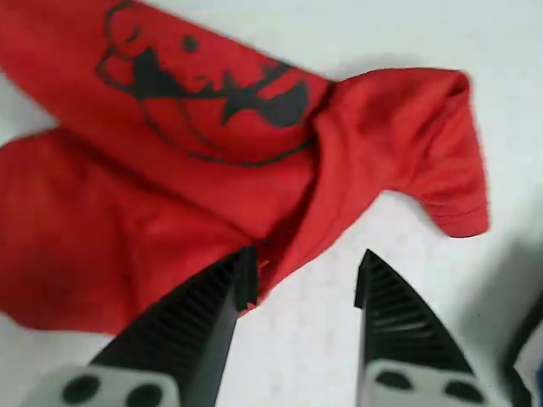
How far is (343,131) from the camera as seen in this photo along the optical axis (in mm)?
231

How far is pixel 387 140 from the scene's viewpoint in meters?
0.228

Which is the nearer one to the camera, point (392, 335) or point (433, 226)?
point (392, 335)

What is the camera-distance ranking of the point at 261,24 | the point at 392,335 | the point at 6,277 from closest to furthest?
the point at 392,335
the point at 6,277
the point at 261,24

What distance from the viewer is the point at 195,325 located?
0.098 metres

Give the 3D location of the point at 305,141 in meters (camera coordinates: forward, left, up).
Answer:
(0.244, -0.021, 0.039)

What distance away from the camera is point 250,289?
134 millimetres

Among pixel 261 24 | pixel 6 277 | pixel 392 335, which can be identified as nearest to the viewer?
pixel 392 335

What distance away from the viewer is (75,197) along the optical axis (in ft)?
0.753

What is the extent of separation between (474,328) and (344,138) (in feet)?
0.481

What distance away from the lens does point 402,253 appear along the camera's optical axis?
24.9 cm

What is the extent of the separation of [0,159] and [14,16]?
84 millimetres

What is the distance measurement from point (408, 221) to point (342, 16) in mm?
149

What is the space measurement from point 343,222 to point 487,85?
0.505 ft

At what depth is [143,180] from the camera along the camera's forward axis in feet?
0.771

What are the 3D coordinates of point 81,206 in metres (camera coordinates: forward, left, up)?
(0.229, 0.109, -0.002)

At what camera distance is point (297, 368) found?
23.0 centimetres

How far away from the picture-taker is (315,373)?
0.231 metres

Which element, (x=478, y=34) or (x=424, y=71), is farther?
(x=478, y=34)

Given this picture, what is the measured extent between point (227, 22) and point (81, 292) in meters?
0.191

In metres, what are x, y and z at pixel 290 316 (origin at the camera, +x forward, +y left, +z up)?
(0.235, -0.011, -0.068)

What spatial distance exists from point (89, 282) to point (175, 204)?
0.210 feet
